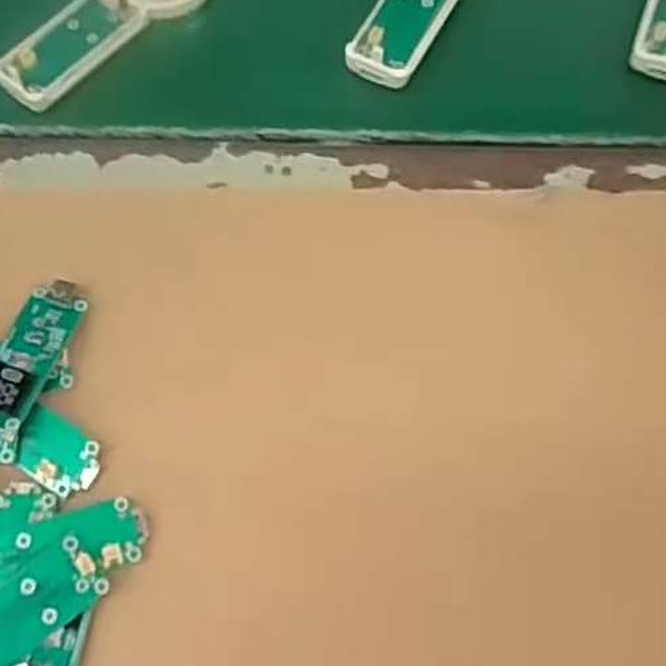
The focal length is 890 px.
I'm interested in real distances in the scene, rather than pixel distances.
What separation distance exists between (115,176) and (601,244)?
0.540 ft

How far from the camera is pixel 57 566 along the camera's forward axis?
0.795 feet

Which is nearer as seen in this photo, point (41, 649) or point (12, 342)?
point (41, 649)

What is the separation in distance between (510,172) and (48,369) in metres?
0.167

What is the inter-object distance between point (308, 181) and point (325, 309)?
46mm

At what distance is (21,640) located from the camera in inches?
9.19

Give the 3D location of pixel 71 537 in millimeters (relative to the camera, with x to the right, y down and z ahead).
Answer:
(-73, 57, 245)

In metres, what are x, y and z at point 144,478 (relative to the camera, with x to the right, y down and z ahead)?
(-0.056, 0.043, 0.263)

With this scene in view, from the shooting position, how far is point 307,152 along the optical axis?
30.9cm

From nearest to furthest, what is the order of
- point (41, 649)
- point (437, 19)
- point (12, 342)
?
point (41, 649) < point (12, 342) < point (437, 19)

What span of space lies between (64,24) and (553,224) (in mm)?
189

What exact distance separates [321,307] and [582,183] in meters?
0.100

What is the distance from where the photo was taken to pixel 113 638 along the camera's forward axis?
246 millimetres

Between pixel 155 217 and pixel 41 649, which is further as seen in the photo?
pixel 155 217

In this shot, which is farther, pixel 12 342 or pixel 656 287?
pixel 656 287

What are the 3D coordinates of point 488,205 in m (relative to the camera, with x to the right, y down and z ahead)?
(0.052, -0.042, 0.301)

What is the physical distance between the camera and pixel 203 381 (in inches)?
10.91

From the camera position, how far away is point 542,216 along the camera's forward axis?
30.0 centimetres

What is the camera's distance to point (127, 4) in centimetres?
32.6

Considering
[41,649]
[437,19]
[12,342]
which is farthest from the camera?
[437,19]

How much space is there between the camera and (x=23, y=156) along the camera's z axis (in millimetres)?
304

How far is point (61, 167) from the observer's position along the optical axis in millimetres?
302

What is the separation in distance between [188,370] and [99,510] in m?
0.051
